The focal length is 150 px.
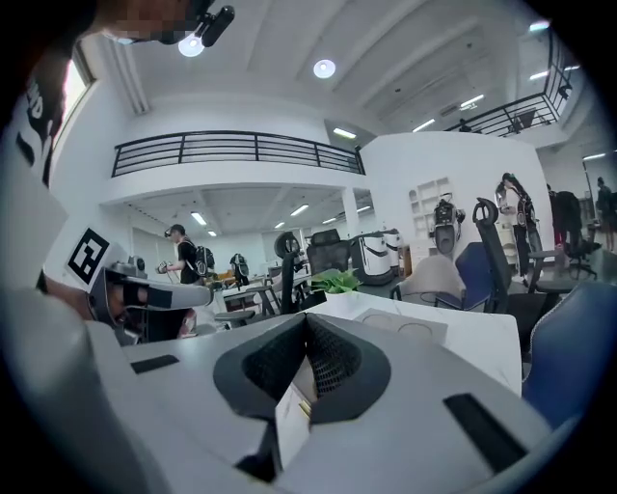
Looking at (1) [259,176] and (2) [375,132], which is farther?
(2) [375,132]

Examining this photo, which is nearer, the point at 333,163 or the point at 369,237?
the point at 369,237

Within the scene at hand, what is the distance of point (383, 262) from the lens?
2.675m

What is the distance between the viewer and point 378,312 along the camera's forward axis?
38.4 cm

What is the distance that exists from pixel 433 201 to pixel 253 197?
14.015 feet

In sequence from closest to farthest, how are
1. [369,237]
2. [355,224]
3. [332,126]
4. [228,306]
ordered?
[228,306] → [369,237] → [355,224] → [332,126]

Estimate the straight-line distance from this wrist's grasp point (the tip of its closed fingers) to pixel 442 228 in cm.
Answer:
250.9

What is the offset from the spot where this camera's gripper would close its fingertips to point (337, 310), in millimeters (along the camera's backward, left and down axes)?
(-423, -119, 205)

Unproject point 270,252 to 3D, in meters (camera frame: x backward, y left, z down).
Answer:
(-6.583, 1.786, 0.396)

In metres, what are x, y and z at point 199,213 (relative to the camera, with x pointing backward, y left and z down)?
(-3.051, 2.714, -0.743)

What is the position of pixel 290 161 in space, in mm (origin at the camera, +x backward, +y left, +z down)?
(-3007, 412, -1854)

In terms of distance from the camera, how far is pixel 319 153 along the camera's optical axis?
342.0cm

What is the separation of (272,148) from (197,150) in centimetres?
153.2

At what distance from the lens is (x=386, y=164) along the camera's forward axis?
125.91 inches

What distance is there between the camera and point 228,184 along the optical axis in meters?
2.244

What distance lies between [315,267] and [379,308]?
3.843 ft

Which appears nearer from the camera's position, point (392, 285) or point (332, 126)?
point (392, 285)

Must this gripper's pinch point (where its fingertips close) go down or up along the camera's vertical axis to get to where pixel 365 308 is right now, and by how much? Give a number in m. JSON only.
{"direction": "down", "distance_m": 0.207}

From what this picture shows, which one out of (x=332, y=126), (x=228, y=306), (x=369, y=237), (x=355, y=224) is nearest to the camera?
(x=228, y=306)

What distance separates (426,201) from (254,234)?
6.354 meters

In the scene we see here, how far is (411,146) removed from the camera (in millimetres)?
2528

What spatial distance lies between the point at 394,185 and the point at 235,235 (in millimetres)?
6190

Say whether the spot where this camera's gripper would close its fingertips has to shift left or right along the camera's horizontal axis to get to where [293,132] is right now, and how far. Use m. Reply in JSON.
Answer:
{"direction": "left", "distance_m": 0.383}

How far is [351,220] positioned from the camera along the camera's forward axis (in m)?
3.461

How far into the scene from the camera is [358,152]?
3.992 m

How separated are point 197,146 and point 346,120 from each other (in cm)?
443.3

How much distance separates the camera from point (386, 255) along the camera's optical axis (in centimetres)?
275.5
